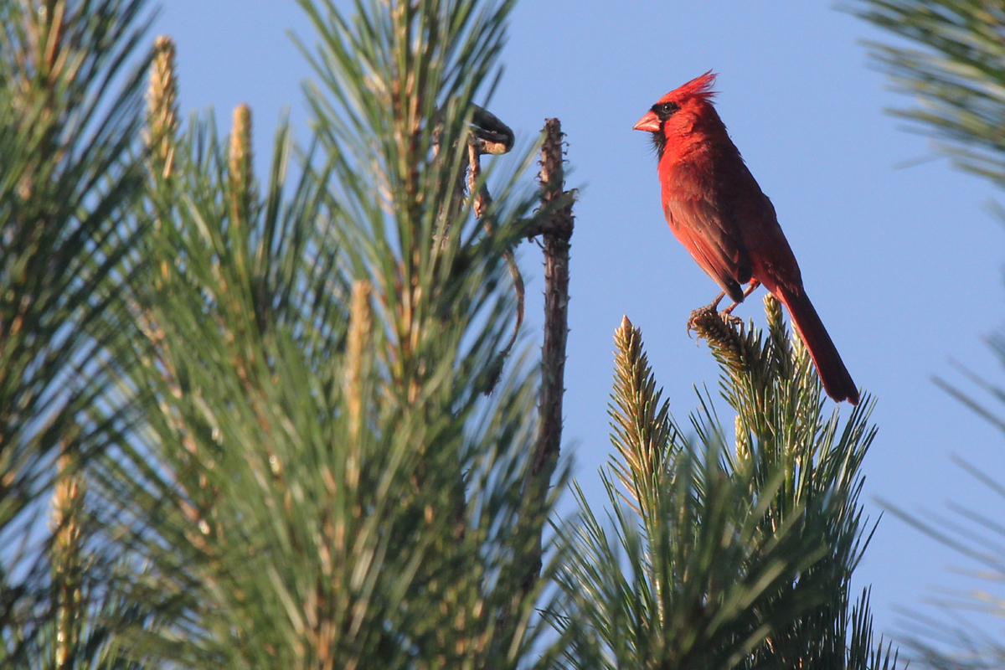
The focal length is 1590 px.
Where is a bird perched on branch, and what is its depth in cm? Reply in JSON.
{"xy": [730, 219], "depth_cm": 89.5}
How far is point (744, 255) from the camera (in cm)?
87.5
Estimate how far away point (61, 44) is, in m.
0.399
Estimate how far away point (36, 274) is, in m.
0.395
